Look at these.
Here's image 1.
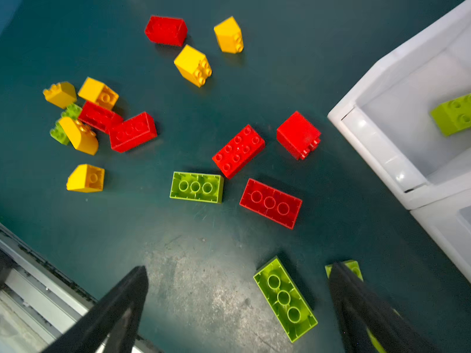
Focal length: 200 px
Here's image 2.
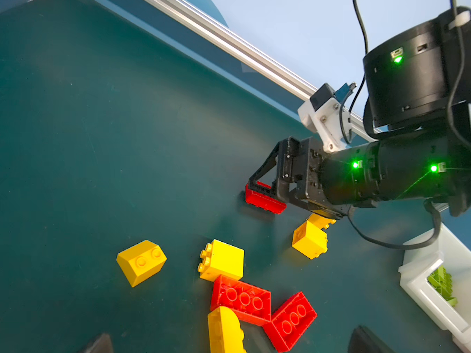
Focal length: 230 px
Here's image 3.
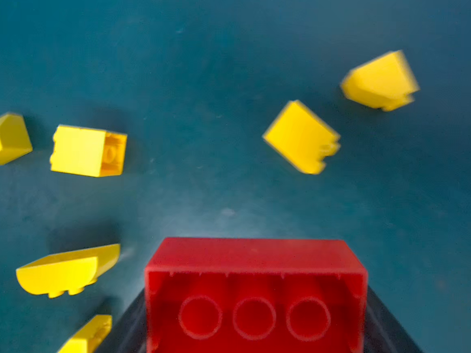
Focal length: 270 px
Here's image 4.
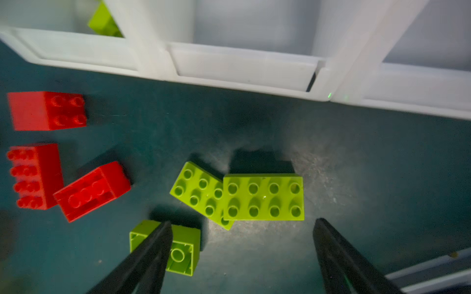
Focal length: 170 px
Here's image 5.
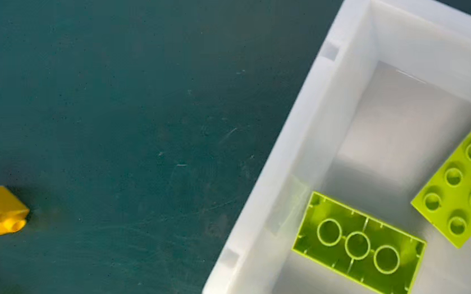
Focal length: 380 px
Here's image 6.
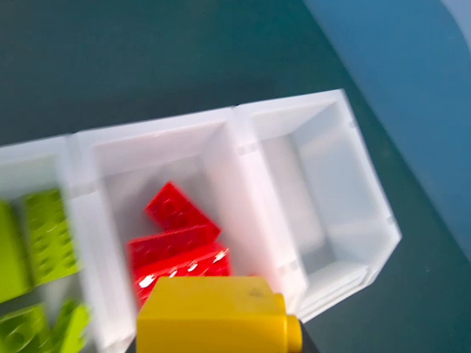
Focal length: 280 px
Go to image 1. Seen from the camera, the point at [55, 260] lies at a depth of 29.2 cm.
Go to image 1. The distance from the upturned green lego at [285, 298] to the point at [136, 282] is 17.6 cm.
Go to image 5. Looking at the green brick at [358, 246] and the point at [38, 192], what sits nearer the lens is the green brick at [358, 246].
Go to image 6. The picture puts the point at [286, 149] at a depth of 33.0 cm.
